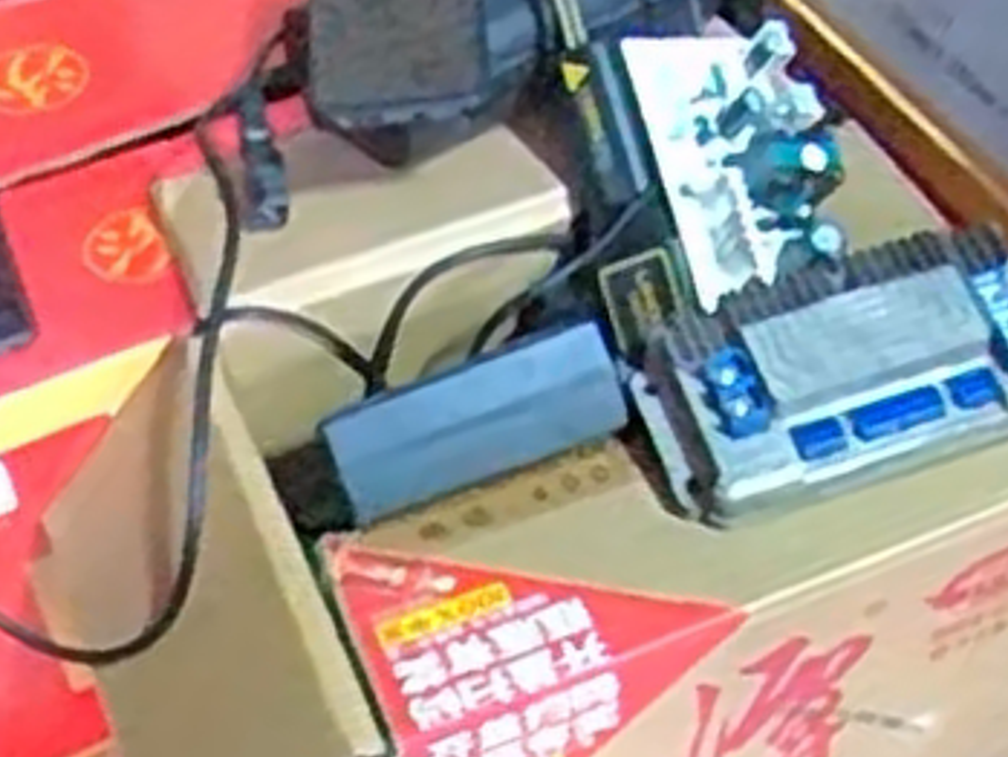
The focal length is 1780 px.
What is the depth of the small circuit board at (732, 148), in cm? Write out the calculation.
Opposite edges: (625, 38), (713, 310)
True size ≈ 12.6 cm
Apparent size = √((713 - 625)² + (310 - 38)²) = 286 px
Depth = focal length × true size / apparent size = 1780 × 12.6 / 286 = 78.4 cm
